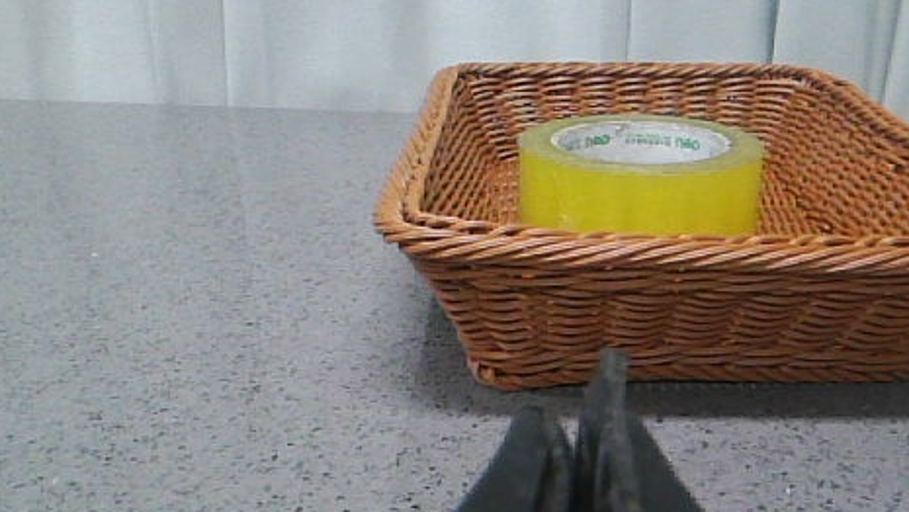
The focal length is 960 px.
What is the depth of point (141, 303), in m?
0.40
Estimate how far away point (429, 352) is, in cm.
36.9
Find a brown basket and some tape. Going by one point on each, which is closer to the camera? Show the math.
Brown basket: at (739, 294), depth ≈ 30.8 cm
Tape: at (640, 174), depth ≈ 38.6 cm
Comparison: 30.8 < 38.6
Closer: brown basket
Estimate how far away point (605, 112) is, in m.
0.61
